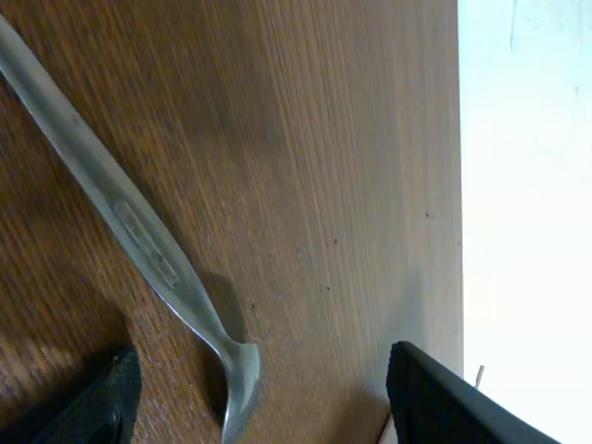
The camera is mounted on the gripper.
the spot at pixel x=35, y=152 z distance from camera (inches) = 2.9
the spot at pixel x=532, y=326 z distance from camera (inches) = 16.4
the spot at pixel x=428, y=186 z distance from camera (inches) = 11.4
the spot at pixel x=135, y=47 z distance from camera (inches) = 3.5
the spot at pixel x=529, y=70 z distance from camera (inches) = 12.1
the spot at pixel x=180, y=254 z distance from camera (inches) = 3.8
